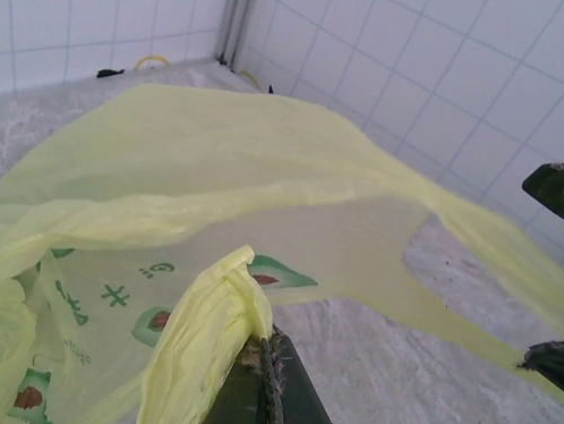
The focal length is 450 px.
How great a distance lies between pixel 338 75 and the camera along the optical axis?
73.0 centimetres

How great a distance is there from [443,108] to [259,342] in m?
0.639

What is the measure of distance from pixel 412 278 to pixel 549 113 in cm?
29.0

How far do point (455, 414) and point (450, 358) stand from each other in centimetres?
5.8

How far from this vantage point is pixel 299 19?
734 mm

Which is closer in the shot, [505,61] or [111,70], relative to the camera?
[505,61]

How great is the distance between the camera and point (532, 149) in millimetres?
605

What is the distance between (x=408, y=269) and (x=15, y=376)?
1.301ft

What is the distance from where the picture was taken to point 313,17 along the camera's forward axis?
28.28 inches

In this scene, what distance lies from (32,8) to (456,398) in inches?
24.68

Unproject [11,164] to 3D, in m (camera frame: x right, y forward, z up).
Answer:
(-0.277, 0.438, 0.048)

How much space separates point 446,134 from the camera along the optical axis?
66.4 centimetres

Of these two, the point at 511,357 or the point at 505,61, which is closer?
the point at 511,357

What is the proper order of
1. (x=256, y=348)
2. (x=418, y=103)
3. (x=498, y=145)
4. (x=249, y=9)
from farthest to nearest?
(x=249, y=9) → (x=418, y=103) → (x=498, y=145) → (x=256, y=348)

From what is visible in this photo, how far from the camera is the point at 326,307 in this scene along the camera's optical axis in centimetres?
43.4

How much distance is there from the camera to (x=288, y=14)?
74.1 centimetres

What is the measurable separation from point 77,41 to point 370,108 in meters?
0.446

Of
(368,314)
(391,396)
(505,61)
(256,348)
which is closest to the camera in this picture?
(256,348)

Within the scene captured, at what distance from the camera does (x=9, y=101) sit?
514 mm

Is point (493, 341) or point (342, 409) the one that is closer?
point (342, 409)

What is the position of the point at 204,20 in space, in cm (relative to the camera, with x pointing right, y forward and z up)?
(-13.4, 75.4, 32.9)

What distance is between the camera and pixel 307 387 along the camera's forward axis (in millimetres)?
71

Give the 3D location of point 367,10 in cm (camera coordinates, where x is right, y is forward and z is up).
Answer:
(12.7, 66.4, 30.0)
